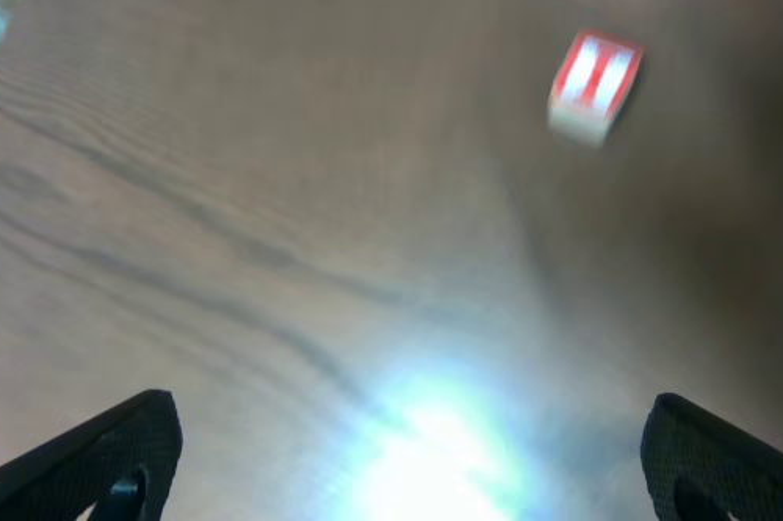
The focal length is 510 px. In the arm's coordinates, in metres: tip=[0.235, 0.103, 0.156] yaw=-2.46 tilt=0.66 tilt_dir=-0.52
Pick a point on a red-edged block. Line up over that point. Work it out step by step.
Red-edged block: pixel (595, 77)
Where the gripper would land: (495, 357)
Offset right in the picture ≈ 0.051 m
Offset up in the picture ≈ 0.126 m
Picture right, in the arm's axes = (cos(yaw), sin(yaw)) = (cos(-2.46), sin(-2.46)) = (-0.777, -0.630)
Picture up, in the arm's axes = (-sin(yaw), cos(yaw)) = (0.630, -0.777)
Move = offset right × picture right + offset up × picture up = 0.051 × (-0.777, -0.630) + 0.126 × (0.630, -0.777) = (0.040, -0.130) m
New position = tip + move = (0.235, 0.103) + (0.040, -0.130) = (0.275, -0.027) m
Length of the move = √(0.040² + (-0.130)²) = 0.136 m
Lined up before moving (within 0.02 m)? 0.136 ≥ 0.02, so no
